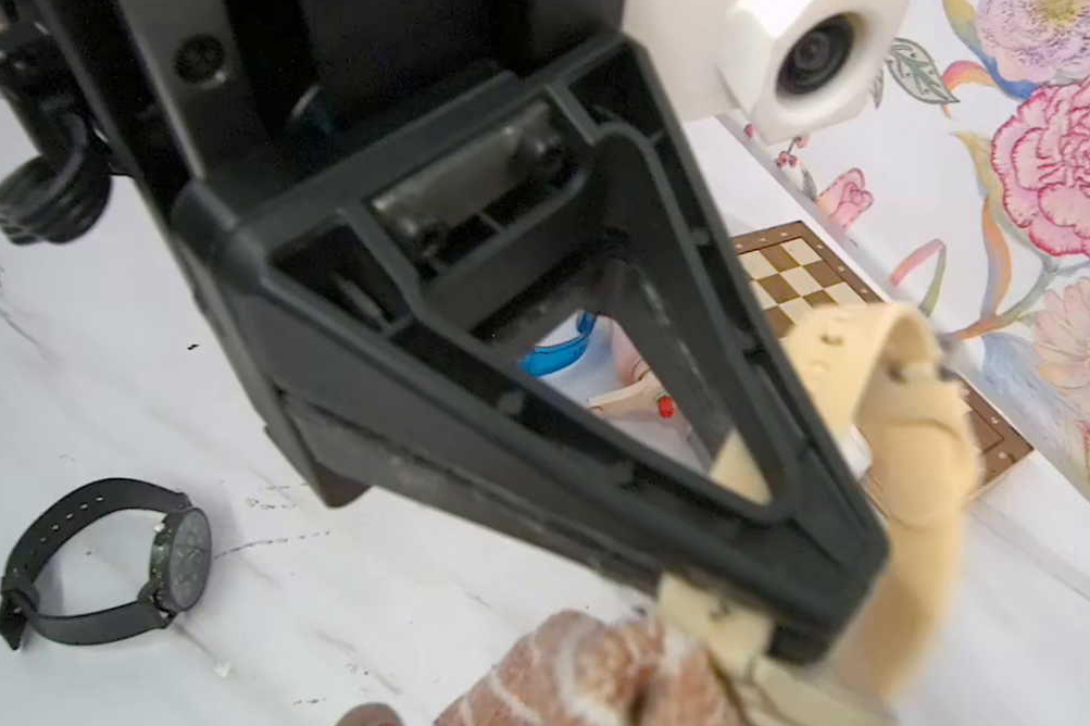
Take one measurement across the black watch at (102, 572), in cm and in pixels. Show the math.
Actual span ≈ 7.1 cm
Edges: (97, 481), (107, 643)
Span in the image = √((107 − 97)² + (643 − 481)²) = 162 px
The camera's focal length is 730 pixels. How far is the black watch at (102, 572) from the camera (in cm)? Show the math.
Depth = focal length × actual span / span in the image = 730 × 7.1 / 162 = 32.0 cm
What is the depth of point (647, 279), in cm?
11.3
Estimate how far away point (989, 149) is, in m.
0.596
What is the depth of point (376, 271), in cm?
8.5
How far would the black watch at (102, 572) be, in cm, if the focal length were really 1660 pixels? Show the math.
Depth = focal length × actual span / span in the image = 1660 × 7.1 / 162 = 72.8 cm
